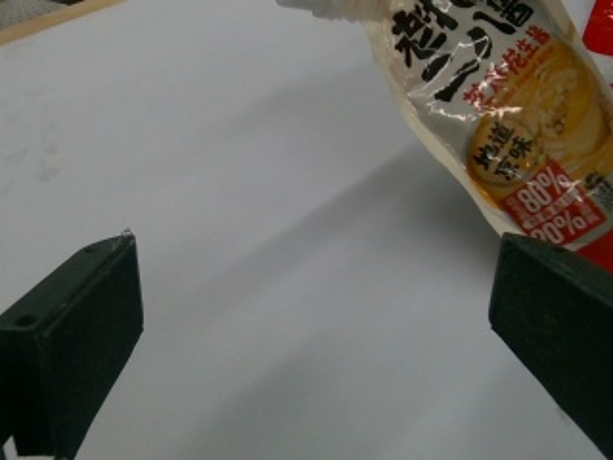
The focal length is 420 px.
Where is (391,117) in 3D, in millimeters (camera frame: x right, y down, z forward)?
(48, -65, 244)

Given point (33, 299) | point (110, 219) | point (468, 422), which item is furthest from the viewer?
point (110, 219)

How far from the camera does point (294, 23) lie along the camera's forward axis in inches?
12.58

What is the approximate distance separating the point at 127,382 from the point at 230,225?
0.08 m

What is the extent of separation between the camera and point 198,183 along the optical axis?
0.701 feet

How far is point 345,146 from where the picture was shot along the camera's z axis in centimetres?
22.9

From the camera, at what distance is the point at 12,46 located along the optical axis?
310 millimetres

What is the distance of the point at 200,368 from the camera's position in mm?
152

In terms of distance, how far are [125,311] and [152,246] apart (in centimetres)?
10.7

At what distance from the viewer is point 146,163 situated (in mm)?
223

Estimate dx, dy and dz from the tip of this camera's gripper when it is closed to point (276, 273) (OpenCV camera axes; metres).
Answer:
(-0.013, 0.011, 0.065)

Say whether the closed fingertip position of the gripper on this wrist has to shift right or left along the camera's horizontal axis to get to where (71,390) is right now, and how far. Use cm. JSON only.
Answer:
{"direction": "left", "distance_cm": 3.9}

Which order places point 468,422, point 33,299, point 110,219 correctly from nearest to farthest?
point 33,299 < point 468,422 < point 110,219

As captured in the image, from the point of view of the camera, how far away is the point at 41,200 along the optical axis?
207mm

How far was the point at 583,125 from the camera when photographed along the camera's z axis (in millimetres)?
152

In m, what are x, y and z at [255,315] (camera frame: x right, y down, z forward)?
(-0.021, 0.034, 0.166)

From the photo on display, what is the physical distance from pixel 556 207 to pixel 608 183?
0.061 ft

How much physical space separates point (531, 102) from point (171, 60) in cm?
23.7

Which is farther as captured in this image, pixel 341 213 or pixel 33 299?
pixel 341 213

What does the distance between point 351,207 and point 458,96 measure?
0.07 metres

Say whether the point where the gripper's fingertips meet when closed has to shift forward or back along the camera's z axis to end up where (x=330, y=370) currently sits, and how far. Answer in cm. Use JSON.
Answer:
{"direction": "forward", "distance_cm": 3.9}

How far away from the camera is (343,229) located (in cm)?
19.3

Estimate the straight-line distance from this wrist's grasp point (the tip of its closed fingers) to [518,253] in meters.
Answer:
0.05

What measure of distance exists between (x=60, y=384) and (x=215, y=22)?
32.6cm

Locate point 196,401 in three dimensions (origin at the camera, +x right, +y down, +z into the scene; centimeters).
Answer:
(-4.0, 6.1, 14.5)

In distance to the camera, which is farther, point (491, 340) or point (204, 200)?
point (204, 200)

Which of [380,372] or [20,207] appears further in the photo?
[20,207]
